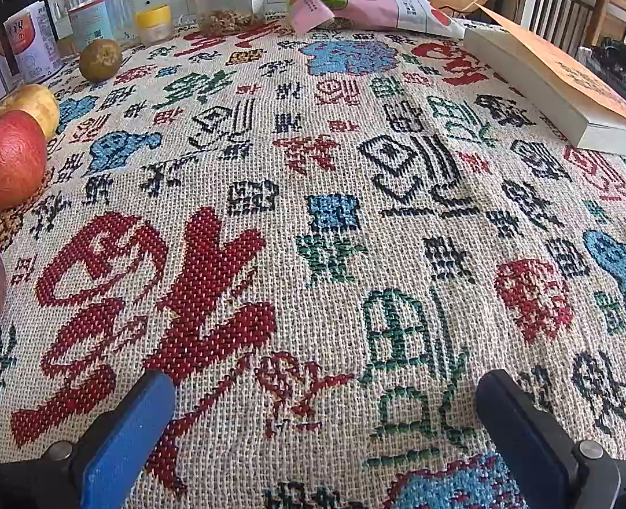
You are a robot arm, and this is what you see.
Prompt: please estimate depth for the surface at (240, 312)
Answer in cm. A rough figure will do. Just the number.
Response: 13

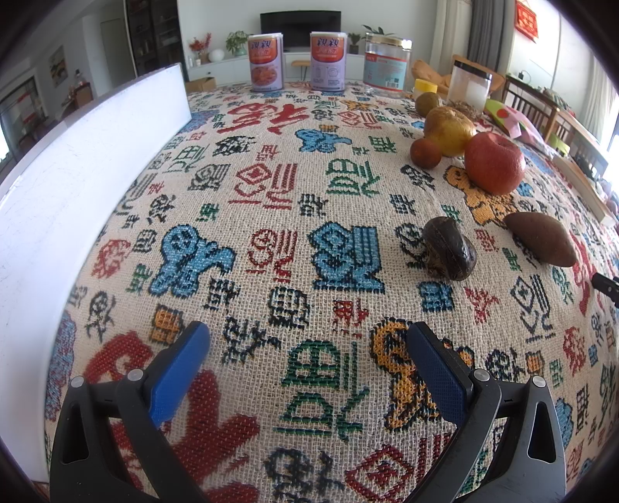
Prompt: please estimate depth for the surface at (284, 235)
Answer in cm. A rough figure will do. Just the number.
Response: 15

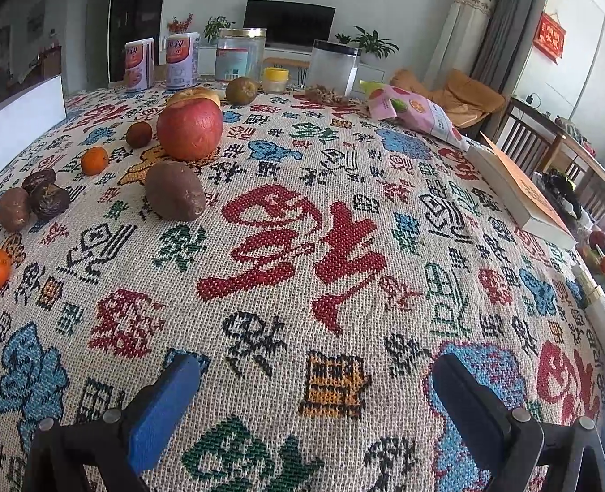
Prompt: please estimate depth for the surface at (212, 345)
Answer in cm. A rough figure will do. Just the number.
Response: 13

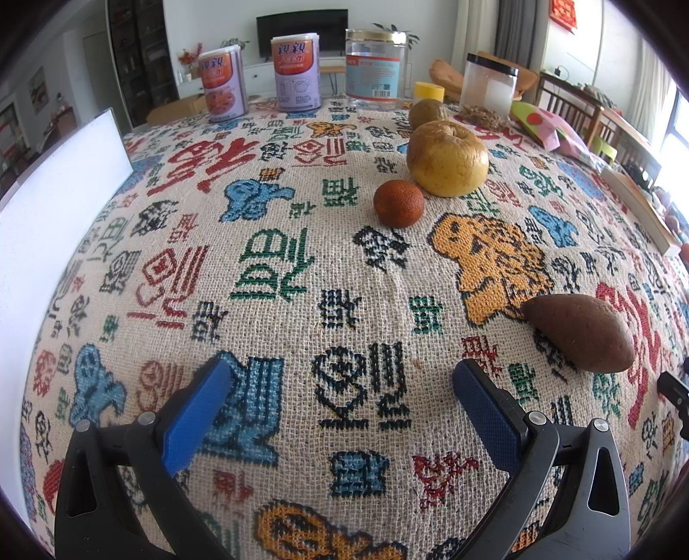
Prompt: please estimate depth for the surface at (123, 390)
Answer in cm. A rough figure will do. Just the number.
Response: 10

